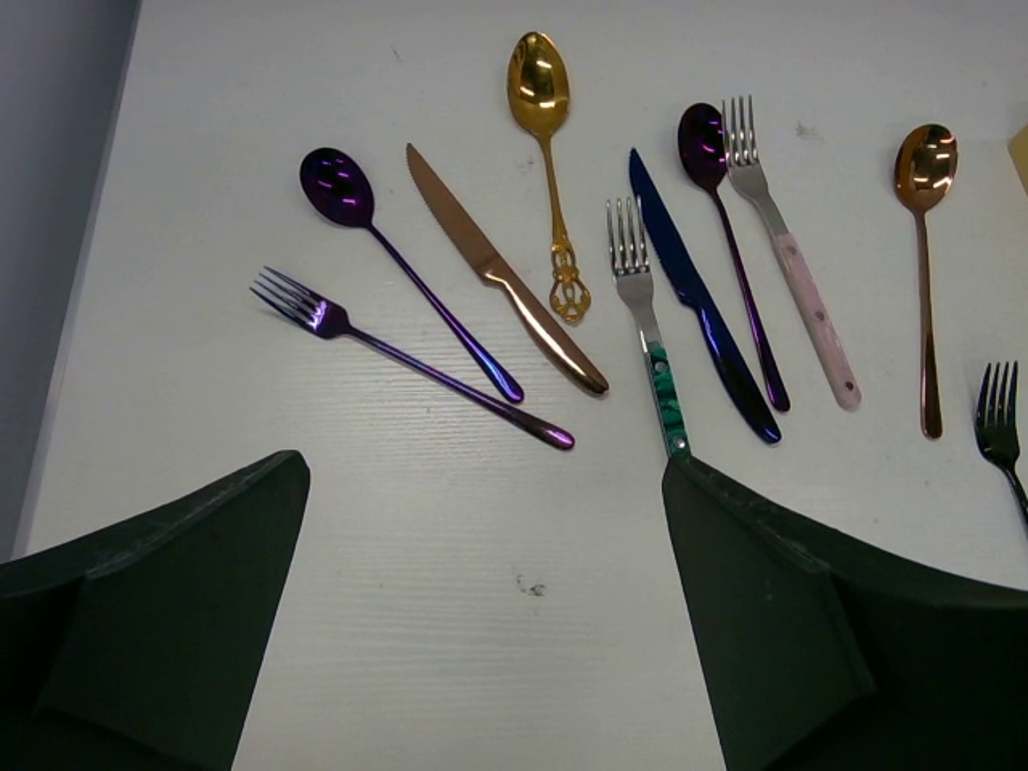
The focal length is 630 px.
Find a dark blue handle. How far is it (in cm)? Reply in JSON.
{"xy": [730, 362], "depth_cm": 37.6}
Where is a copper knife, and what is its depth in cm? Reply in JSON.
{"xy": [469, 240], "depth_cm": 40.1}
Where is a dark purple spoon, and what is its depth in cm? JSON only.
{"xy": [338, 188], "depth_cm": 39.2}
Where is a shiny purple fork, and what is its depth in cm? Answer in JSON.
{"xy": [312, 312], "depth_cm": 38.3}
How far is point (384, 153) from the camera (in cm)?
42.3
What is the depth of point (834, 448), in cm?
36.5
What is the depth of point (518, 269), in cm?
39.8
